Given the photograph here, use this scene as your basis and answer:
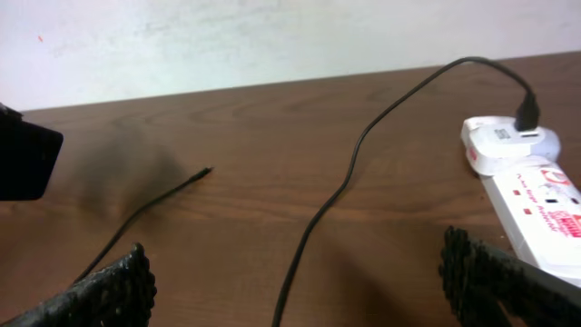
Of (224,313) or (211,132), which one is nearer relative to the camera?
(224,313)

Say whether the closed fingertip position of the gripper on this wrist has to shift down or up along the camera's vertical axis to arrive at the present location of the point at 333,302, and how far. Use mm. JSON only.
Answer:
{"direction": "down", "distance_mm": 85}

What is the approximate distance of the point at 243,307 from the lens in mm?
264

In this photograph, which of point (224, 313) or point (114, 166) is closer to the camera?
point (224, 313)

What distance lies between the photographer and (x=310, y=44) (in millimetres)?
544

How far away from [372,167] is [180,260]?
0.247 meters

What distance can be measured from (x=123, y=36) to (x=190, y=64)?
5.69 inches

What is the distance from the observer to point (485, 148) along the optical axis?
0.278 metres

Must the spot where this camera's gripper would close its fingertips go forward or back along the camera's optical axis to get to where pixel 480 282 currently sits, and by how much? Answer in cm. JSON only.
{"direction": "back", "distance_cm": 1.9}

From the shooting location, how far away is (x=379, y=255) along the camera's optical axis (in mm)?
276

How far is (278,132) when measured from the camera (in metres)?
0.469

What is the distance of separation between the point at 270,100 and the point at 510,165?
390 millimetres

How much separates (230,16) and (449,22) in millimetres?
378

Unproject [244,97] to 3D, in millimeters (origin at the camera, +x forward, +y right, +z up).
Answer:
(586, -86, 128)

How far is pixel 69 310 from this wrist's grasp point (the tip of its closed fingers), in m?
0.057

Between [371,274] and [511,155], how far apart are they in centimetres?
16.9

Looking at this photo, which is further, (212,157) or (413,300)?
(212,157)

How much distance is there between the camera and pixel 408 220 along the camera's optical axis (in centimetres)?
29.8

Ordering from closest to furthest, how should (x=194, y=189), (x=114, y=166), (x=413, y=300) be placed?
(x=413, y=300) < (x=194, y=189) < (x=114, y=166)

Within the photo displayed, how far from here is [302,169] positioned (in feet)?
1.279

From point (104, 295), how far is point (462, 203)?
1.054 feet

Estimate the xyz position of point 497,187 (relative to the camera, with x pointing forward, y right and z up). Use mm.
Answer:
(279, 200, -24)

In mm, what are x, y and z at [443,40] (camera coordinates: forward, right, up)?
(498, 265, 208)

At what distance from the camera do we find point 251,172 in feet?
1.331

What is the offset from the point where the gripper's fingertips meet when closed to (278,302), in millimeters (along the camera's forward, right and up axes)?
(164, -8, -89)

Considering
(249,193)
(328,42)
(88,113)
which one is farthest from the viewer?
(88,113)

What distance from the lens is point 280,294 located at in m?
0.264
